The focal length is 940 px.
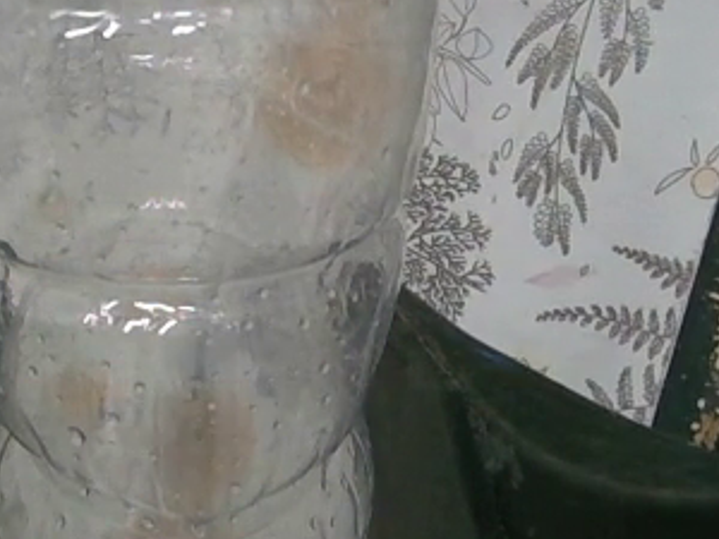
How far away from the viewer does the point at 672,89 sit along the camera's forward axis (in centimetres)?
27.4

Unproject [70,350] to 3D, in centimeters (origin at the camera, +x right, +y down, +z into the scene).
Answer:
(-2.7, 0.8, 8.6)

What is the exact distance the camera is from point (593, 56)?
27.2cm

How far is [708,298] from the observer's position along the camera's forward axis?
0.926ft

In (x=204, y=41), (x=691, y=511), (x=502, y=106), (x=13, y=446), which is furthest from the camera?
(x=502, y=106)

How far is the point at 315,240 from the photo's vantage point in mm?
86

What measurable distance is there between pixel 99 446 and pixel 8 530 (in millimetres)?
21

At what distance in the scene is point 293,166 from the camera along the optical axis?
82 millimetres

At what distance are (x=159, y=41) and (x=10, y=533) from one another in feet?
0.192

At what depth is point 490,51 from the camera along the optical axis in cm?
27.0

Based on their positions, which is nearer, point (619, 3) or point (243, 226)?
point (243, 226)

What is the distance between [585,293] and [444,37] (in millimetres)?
81

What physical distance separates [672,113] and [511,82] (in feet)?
0.144

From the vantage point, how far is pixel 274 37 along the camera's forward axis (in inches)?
3.02

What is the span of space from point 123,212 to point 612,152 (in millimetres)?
215

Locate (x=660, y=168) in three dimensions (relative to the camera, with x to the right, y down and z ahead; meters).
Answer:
(0.081, -0.028, 0.275)

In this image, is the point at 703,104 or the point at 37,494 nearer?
the point at 37,494

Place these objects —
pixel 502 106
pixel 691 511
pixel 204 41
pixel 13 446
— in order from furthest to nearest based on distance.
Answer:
1. pixel 502 106
2. pixel 13 446
3. pixel 204 41
4. pixel 691 511

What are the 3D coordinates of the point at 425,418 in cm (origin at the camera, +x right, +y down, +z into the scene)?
(0.6, 1.5, 10.0)

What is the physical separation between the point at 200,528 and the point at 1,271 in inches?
1.26

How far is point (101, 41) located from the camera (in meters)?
0.074

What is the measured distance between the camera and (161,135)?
77 millimetres

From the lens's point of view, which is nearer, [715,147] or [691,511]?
[691,511]
